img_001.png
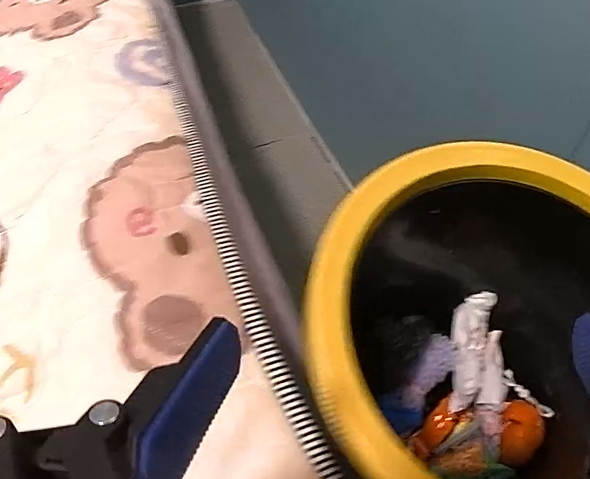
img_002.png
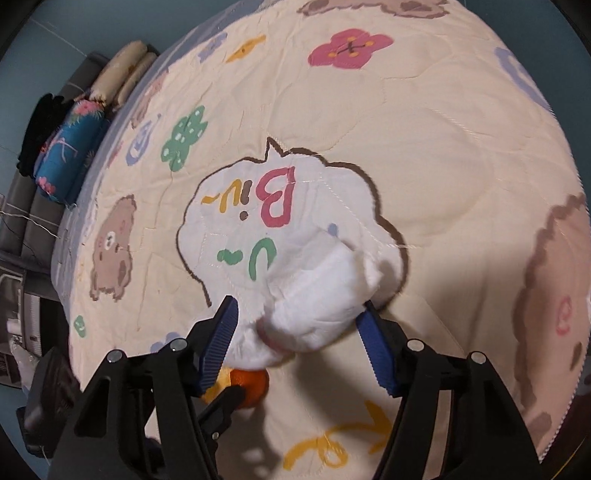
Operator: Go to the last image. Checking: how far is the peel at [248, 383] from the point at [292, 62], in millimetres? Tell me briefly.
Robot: Straight line: 283mm.
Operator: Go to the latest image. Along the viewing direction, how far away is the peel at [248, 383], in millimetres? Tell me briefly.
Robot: 125mm from the camera.
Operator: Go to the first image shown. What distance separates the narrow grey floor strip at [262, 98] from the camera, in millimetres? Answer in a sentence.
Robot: Its depth is about 1179mm.
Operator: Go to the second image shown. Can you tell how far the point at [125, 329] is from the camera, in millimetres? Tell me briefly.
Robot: Somewhere near 228mm.
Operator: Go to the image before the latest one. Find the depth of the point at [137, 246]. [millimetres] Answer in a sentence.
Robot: It's about 269mm away.
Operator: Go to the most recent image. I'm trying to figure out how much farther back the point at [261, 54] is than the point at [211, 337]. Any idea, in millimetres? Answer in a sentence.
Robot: It's 141mm deeper.
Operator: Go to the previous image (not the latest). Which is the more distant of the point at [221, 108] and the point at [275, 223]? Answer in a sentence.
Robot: The point at [221, 108] is more distant.
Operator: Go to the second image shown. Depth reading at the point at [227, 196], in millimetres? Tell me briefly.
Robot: 181mm.
